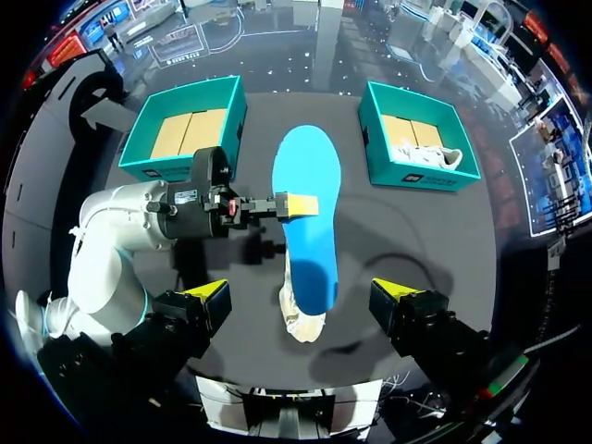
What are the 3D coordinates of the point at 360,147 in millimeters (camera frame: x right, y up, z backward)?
(196, 209, -573)

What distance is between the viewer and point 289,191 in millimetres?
232

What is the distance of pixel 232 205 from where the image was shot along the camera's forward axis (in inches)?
7.84

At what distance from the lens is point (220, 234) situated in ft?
0.672

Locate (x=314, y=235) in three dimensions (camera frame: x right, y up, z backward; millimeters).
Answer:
(19, -25, -229)

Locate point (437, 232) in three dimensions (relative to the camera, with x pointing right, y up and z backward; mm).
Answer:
(449, -61, -513)

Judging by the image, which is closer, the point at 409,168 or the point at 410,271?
the point at 409,168

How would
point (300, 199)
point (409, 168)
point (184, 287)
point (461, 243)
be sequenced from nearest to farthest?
1. point (300, 199)
2. point (409, 168)
3. point (184, 287)
4. point (461, 243)

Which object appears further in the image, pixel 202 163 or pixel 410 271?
pixel 410 271

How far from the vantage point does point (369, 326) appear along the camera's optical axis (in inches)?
17.60

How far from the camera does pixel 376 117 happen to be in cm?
46.1

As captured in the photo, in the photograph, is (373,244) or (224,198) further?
(373,244)

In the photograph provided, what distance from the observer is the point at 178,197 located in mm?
191

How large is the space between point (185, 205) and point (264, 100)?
582 mm

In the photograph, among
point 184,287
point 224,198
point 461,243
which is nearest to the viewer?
point 224,198

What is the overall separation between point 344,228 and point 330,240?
292mm

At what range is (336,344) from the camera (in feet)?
1.426

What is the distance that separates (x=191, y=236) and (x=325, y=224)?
0.154m

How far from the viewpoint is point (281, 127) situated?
0.585 metres

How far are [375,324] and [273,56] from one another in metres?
0.864

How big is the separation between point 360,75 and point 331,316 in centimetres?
76.7

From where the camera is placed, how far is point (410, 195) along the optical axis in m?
0.539

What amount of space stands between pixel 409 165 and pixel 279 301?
1.526 ft
